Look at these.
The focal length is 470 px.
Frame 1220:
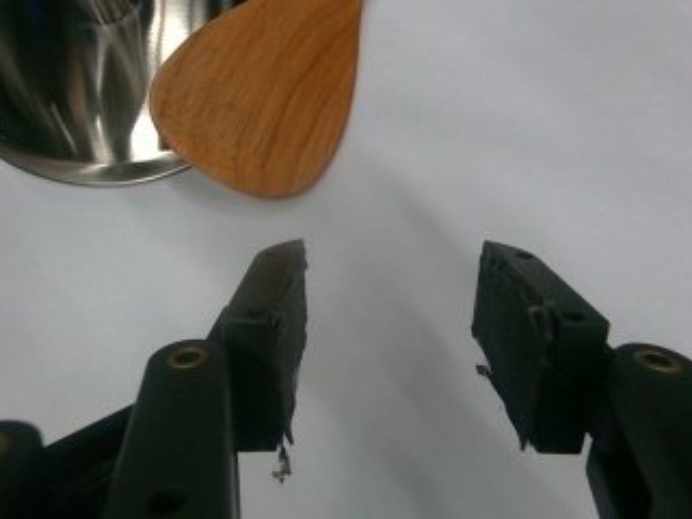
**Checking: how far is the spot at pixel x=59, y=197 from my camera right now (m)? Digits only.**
0.190

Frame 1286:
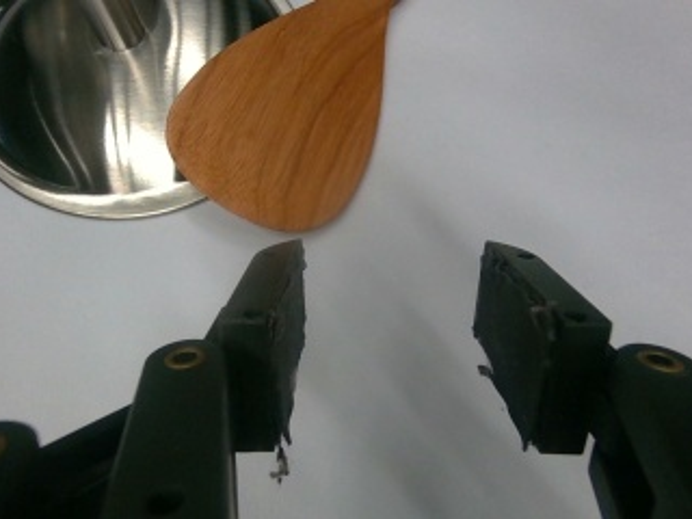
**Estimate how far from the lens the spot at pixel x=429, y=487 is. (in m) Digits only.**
0.161

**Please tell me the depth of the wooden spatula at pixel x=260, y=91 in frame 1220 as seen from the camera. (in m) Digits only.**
0.197

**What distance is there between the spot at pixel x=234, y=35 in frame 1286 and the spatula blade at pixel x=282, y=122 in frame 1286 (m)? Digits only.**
0.052

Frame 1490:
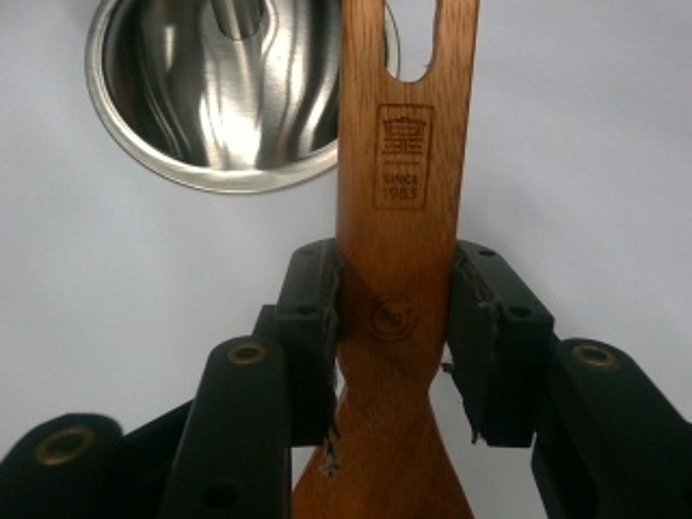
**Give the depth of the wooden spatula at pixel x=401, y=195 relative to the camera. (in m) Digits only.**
0.083

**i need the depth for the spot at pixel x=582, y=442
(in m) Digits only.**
0.057

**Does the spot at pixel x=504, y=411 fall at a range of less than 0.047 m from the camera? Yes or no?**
No

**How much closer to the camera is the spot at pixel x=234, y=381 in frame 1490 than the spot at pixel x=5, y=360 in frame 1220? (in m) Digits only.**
0.108

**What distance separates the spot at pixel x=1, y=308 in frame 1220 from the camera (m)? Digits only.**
0.176

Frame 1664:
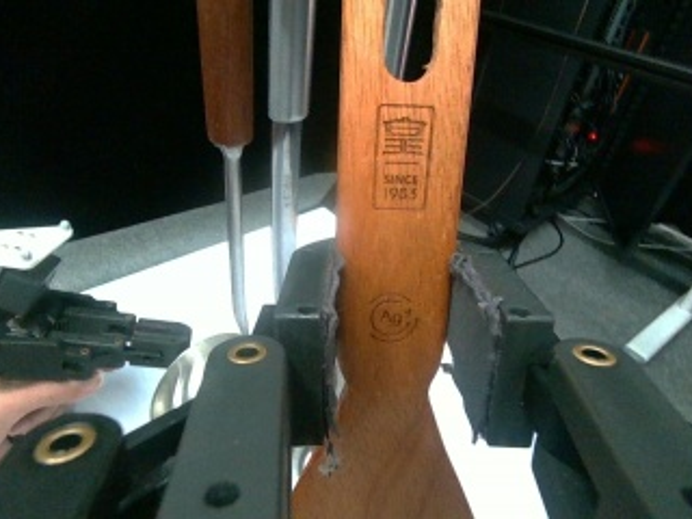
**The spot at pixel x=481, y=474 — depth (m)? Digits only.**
0.382

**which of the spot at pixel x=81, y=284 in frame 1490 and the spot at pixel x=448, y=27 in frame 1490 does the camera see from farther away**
spot at pixel x=81, y=284 in frame 1490

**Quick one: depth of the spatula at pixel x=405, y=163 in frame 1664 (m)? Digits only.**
0.083

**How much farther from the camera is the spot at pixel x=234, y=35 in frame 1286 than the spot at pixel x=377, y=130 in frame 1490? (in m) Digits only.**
0.122

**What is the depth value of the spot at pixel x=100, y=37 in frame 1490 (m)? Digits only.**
0.221

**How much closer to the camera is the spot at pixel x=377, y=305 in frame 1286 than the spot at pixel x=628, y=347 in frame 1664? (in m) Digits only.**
1.174

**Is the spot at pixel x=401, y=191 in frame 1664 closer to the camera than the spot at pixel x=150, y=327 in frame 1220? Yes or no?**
Yes

